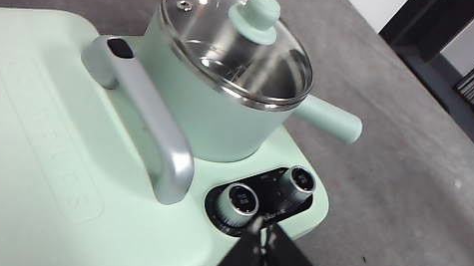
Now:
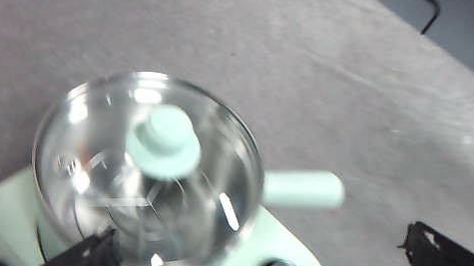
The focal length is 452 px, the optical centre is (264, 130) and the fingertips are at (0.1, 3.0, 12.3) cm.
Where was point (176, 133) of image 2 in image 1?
[269, 10]
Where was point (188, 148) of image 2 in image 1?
[269, 30]
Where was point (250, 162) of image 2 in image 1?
[301, 74]
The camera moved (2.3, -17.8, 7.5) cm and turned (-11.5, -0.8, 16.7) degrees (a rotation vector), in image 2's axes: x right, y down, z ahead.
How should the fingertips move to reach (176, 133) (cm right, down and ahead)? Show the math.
Same point in image 1: (269, 10)
Lens distortion: small
With the camera's turn undone = (269, 10) rotated by (11.5, 0.8, -16.7) degrees = (225, -90)
Shift in y = -90 - 133 = -223 px
Pixels from centre = -90 - 130 = -220 px
Depth = (focal length * move down - pixels from centre * move ahead) / shift = (452 * (-17.8) - (-220) * 7.5) / (-223) = (-8045.6 - (-1650)) / (-223) = -6395.6 / (-223) = 28.7 cm
Right of the camera = (x - centre x) * depth / focal length = (176 - 264) * 28.7 / 452 = -5.6 cm
Down from the camera = (y - centre y) * depth / focal length = (133 - 130) * 28.7 / 452 = 0.2 cm
Offset = (right, down, depth) - fingertips = (-5.6, 0.2, 28.7) - (0.1, 3.0, 12.3) = (-5.7, -2.8, 16.4) cm
Between the fingers? no
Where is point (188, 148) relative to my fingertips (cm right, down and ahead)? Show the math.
Same point in image 1: (269, 30)
Lens distortion: small
With the camera's turn undone = (269, 30) rotated by (11.5, 0.8, -16.7) degrees = (231, -68)
Shift in y = -68 - 148 = -216 px
Pixels from centre = -68 - 130 = -198 px
Depth = (focal length * move down - pixels from centre * move ahead) / shift = (452 * (-17.8) - (-198) * 7.5) / (-216) = (-8045.6 - (-1485)) / (-216) = -6560.6 / (-216) = 30.4 cm
Right of the camera = (x - centre x) * depth / focal length = (188 - 264) * 30.4 / 452 = -5.1 cm
Down from the camera = (y - centre y) * depth / focal length = (148 - 130) * 30.4 / 452 = 1.2 cm
Offset = (right, down, depth) - fingertips = (-5.1, 1.2, 30.4) - (0.1, 3.0, 12.3) = (-5.2, -1.8, 18.1) cm
Between the fingers? no
